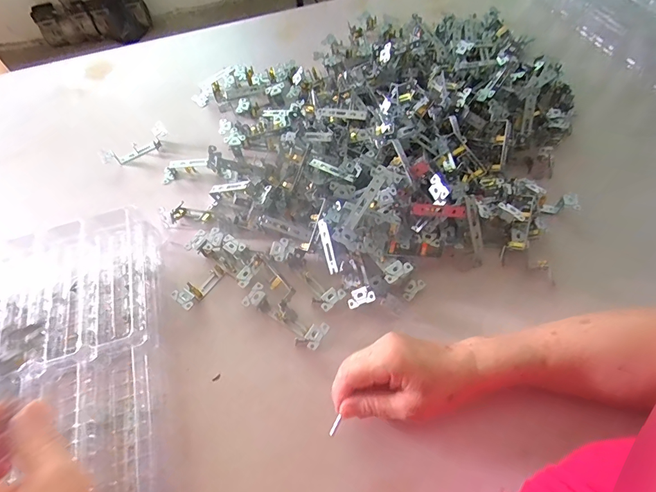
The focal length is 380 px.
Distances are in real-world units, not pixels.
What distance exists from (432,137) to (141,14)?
234.4 cm

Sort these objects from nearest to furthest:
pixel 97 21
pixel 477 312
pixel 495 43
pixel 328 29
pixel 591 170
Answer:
pixel 477 312, pixel 591 170, pixel 495 43, pixel 328 29, pixel 97 21

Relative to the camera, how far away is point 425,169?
461 mm

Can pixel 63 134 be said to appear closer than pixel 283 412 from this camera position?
No

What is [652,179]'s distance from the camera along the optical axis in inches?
22.20

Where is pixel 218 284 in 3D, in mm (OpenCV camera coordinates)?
(-140, 49, 486)

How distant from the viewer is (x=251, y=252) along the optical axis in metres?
0.51

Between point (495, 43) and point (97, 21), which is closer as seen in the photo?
point (495, 43)

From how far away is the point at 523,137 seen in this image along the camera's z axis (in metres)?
0.52

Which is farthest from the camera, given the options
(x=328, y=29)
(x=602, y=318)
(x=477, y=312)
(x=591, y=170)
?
(x=328, y=29)

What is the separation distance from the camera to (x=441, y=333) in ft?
1.42

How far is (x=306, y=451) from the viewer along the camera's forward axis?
15.15 inches

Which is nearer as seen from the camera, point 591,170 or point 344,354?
point 344,354

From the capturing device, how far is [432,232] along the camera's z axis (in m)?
0.48

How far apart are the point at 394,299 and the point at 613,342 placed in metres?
0.21

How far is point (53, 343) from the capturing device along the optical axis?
1.326ft

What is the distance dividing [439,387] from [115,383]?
314mm

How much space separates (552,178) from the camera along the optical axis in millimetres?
538

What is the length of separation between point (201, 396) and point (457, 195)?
0.38m

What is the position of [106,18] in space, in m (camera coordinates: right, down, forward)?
(-1.223, -1.257, 2.092)

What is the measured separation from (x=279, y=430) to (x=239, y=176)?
334 millimetres

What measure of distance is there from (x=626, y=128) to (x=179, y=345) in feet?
2.33

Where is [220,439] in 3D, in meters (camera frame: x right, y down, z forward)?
(-0.114, 0.204, 0.400)
